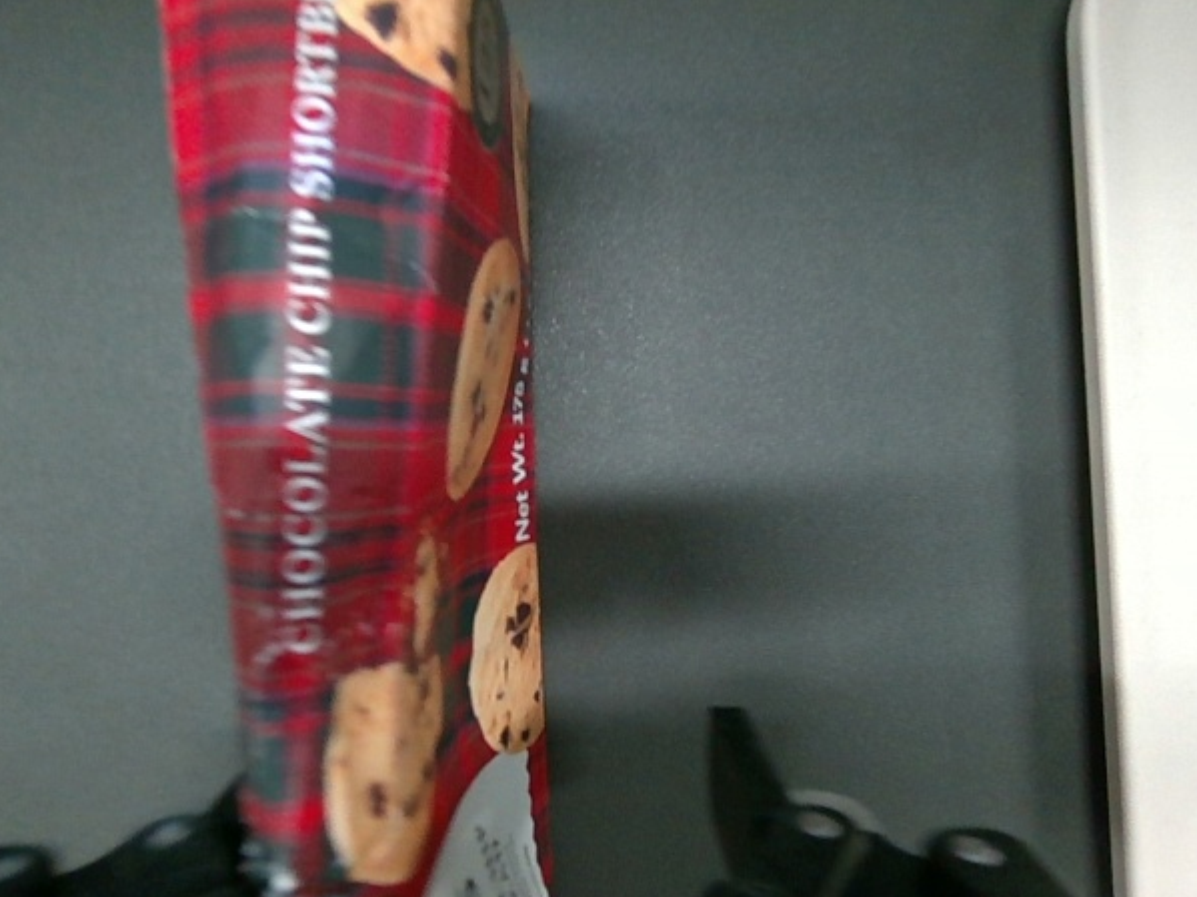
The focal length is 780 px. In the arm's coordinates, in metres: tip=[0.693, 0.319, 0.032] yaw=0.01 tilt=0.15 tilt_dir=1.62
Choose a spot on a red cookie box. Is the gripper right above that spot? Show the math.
Red cookie box: at (365, 383)
Where the gripper would land: (511, 718)
Error right in the picture ~ -0.012 m
Error up in the picture ~ 0.065 m
Picture right, in the arm's axes = (cos(yaw), sin(yaw)) = (cos(0.01), sin(0.01)) = (1.000, 0.010)
Picture up, in the arm's axes = (-sin(yaw), cos(yaw)) = (-0.010, 1.000)
Move = error right * picture right + error up * picture up = -0.012 * (1.000, 0.010) + 0.065 * (-0.010, 1.000) = (-0.013, 0.065) m
Target = tip + move = (0.693, 0.319) + (-0.013, 0.065) = (0.680, 0.384) m
Length of the move = sqrt((-0.013)**2 + 0.065**2) = 0.066 m
Lined up (within 0.02 m)? 0.066 >= 0.02, so no
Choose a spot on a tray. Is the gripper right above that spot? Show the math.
Tray: at (1143, 485)
Where the gripper would land: (511, 718)
Error right in the picture ~ 0.149 m
Error up in the picture ~ 0.048 m
Picture right, in the arm's axes = (cos(yaw), sin(yaw)) = (cos(0.01), sin(0.01)) = (1.000, 0.010)
Picture up, in the arm's axes = (-sin(yaw), cos(yaw)) = (-0.010, 1.000)
Move = error right * picture right + error up * picture up = 0.149 * (1.000, 0.010) + 0.048 * (-0.010, 1.000) = (0.149, 0.049) m
Target = tip + move = (0.693, 0.319) + (0.149, 0.049) = (0.842, 0.368) m
Length of the move = sqrt(0.149**2 + 0.049**2) = 0.157 m
Lined up (within 0.02 m)? 0.157 >= 0.02, so no
